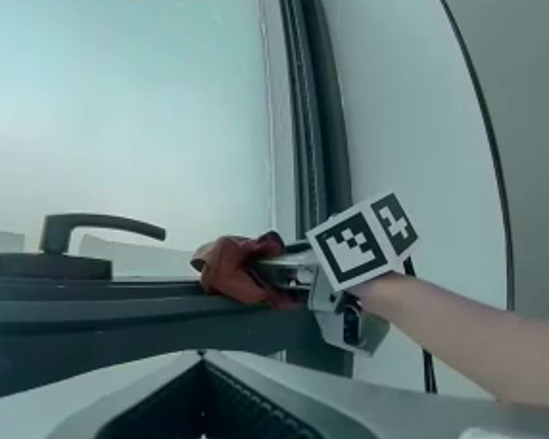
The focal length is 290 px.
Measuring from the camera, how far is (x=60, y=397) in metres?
0.06

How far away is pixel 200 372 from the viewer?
9.5cm

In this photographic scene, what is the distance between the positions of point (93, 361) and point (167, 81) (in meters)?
0.37

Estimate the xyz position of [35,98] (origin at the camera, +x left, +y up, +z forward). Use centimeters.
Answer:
(24.5, 13.3, 22.5)

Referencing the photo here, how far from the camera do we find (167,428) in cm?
7.7

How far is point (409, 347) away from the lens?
0.50 metres

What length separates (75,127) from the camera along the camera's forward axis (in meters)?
0.26

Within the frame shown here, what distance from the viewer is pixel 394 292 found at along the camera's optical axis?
26.5 centimetres

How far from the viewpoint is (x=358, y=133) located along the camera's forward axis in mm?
584

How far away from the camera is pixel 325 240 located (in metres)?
0.28

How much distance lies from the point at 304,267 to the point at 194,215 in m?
0.17

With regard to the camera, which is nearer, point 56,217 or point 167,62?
point 56,217

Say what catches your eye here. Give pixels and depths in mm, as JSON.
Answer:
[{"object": "cloth", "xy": [237, 269], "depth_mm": 340}]

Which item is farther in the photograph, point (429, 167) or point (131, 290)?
point (429, 167)

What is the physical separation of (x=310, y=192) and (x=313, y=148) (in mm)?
83

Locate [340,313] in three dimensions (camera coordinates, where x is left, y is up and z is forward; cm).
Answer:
(-7.1, -9.7, 30.3)

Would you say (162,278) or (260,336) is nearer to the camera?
(162,278)

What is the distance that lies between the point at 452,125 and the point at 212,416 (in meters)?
0.58
